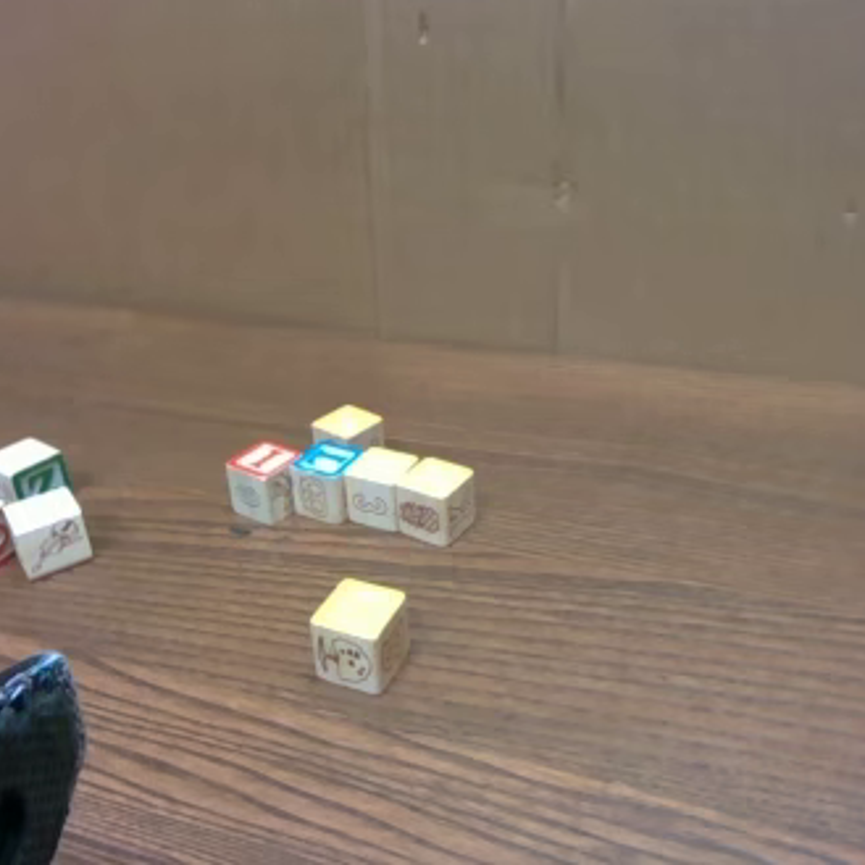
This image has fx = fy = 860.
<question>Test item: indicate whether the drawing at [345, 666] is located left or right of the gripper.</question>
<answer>Left.</answer>
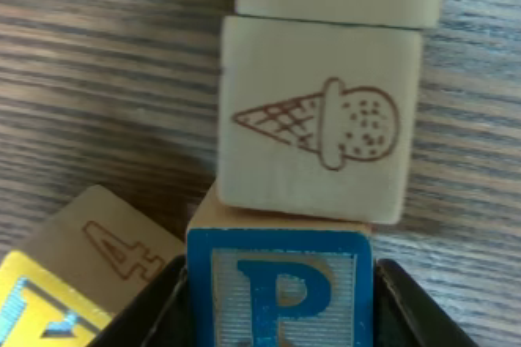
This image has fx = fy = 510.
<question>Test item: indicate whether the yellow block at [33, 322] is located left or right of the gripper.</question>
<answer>Left.</answer>
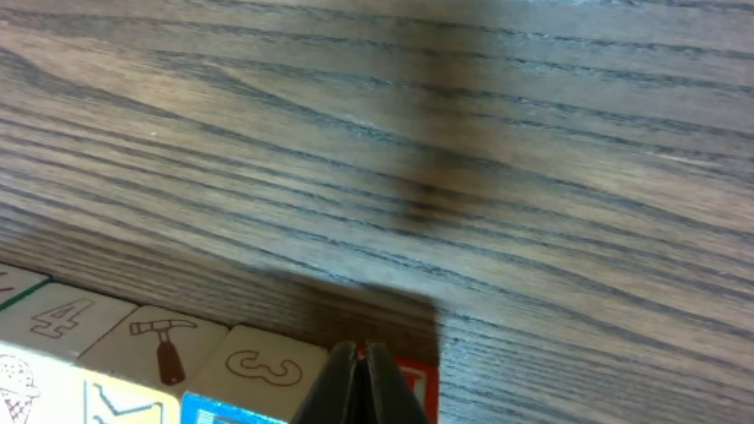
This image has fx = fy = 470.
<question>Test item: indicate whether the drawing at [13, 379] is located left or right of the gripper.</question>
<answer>Left.</answer>
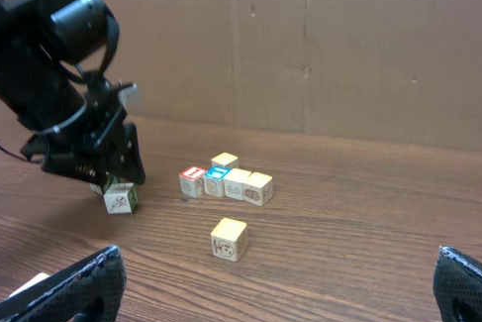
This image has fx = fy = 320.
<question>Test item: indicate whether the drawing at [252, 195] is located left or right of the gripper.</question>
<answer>Left.</answer>
